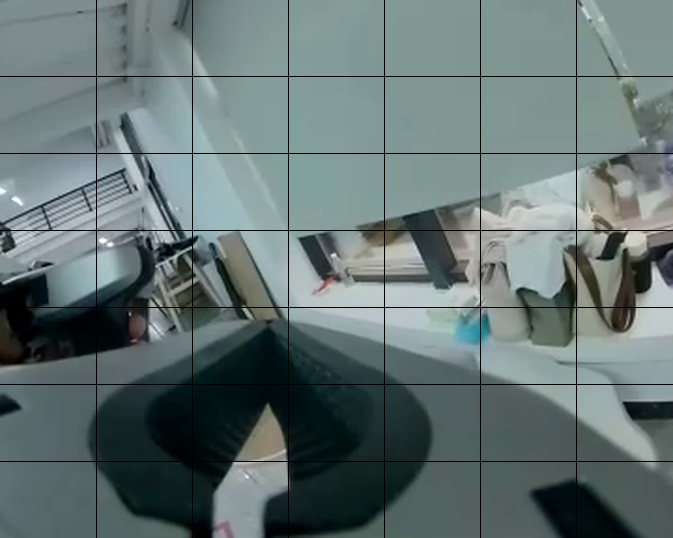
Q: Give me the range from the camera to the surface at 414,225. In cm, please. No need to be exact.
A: 117 centimeters.
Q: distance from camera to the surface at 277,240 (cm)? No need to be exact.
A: 180 centimeters.
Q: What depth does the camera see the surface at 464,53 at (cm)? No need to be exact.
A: 61 centimeters.
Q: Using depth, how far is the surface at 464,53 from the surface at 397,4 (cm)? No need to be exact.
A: 26 centimeters.
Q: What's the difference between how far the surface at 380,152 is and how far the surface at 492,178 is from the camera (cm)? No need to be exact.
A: 21 centimeters.
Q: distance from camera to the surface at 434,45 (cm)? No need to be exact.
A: 64 centimeters.
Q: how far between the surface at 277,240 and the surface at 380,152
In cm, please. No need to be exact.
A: 100 centimeters.
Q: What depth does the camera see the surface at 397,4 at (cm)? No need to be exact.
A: 62 centimeters.
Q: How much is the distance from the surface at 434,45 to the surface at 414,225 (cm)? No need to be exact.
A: 68 centimeters.
